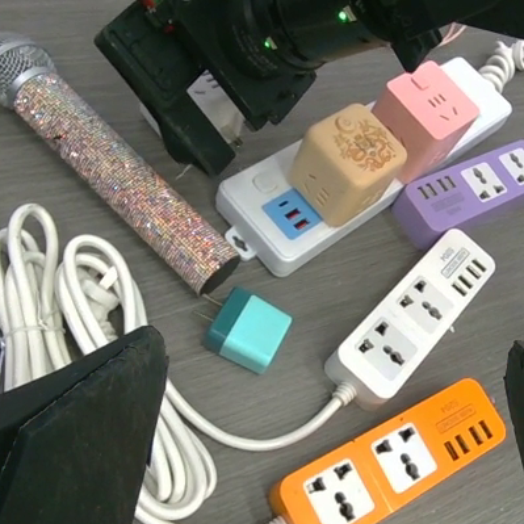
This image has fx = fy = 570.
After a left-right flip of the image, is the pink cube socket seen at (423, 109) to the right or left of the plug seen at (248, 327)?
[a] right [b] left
[b]
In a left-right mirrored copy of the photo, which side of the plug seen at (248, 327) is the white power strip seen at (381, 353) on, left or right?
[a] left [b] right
[a]
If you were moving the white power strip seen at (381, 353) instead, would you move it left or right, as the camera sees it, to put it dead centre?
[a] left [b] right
[a]
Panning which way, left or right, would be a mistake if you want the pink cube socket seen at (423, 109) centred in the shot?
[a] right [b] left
[b]
